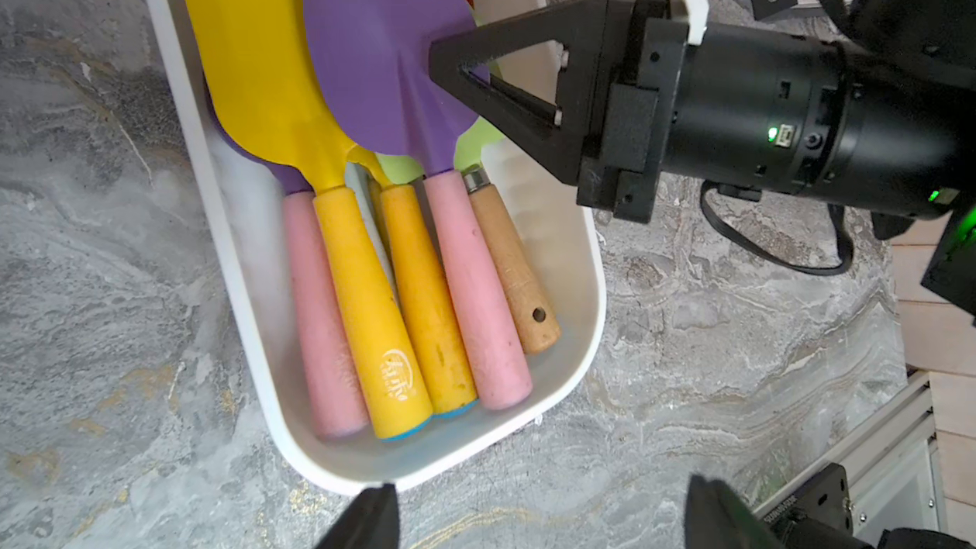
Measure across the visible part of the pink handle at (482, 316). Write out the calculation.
Actual size ~ 10.3 cm
Endpoints: (438, 174), (511, 406)
Size in pixels = sqrt((511 - 438)**2 + (406 - 174)**2) = 243 px
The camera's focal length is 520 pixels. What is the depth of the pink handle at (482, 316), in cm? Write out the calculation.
Distance from the camera = focal length * actual size / size in pixels = 520 * 10.3 / 243 = 22.0 cm
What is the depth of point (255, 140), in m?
0.203
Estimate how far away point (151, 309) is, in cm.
22.0
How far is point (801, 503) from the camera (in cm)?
45.1
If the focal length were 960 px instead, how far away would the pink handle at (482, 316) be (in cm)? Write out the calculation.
Distance from the camera = focal length * actual size / size in pixels = 960 * 10.3 / 243 = 40.7 cm
